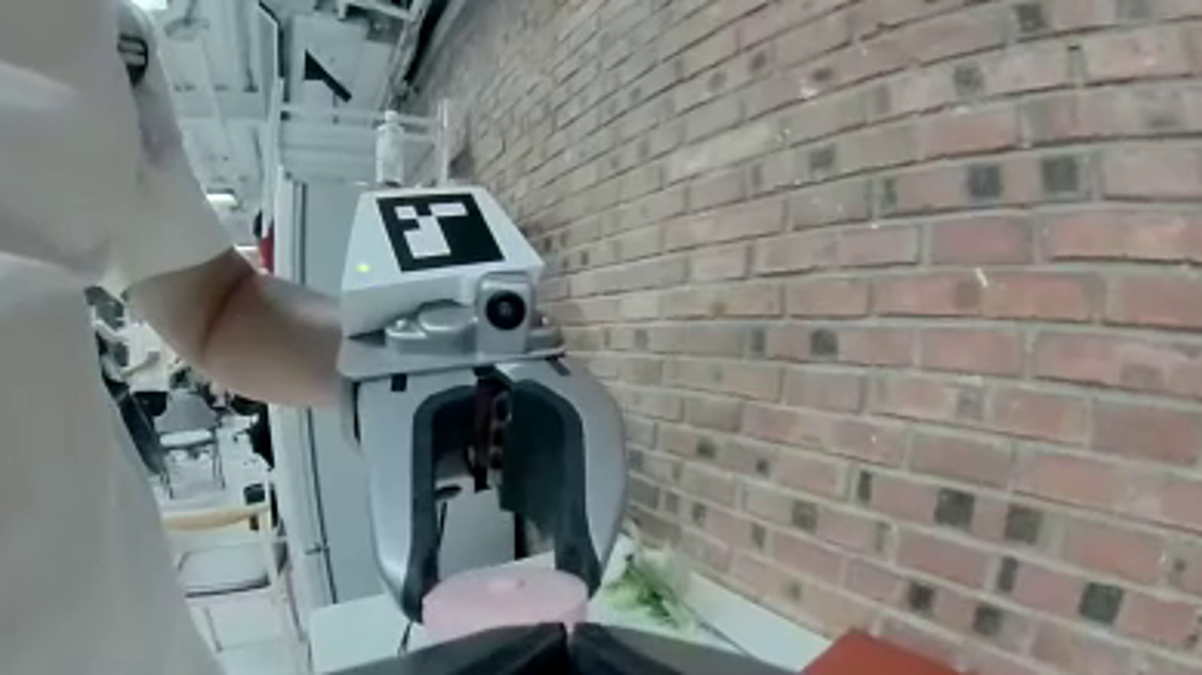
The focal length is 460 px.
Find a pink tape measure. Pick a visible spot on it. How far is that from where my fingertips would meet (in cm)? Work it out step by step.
Where the fingertips would meet: at (552, 623), depth ≈ 10.7 cm
Pink tape measure: at (497, 599), depth ≈ 12.9 cm
Forward = object depth − fingertip depth = 12.9 − 10.7 = 2.2 cm
Right of the fingertips ≈ -1.7 cm
Down from the fingertips ≈ 0.4 cm
Straight-line distance = √(forward² + right² + down²) = √(2.2² + (-1.7)² + 0.4²) = 2.8 cm
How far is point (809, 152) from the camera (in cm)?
53.7
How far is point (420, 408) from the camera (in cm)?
18.1
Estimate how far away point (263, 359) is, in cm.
31.2
